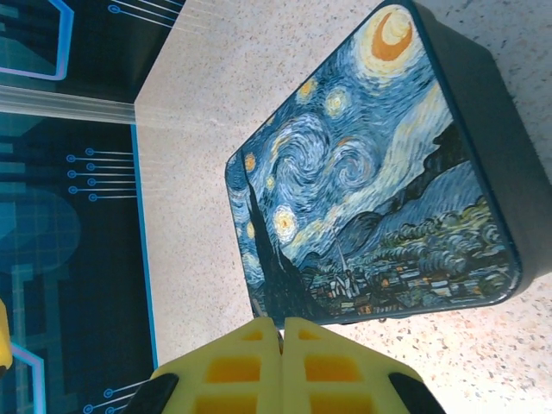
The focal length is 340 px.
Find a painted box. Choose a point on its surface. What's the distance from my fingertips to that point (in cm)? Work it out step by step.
Where the fingertips would meet: pixel (282, 335), depth ≈ 9.3 cm
Painted box: pixel (390, 193), depth ≈ 14.3 cm
Ahead = object depth − fingertip depth = 14.3 − 9.3 = 5.0 cm
Right of the fingertips ≈ 4.7 cm
Down from the fingertips ≈ -4.2 cm
Distance = √(ahead² + right² + down²) = √(5.0² + 4.7² + (-4.2)²) = 8.0 cm
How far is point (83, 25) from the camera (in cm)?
56.3
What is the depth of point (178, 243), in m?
0.58
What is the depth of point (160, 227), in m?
0.66
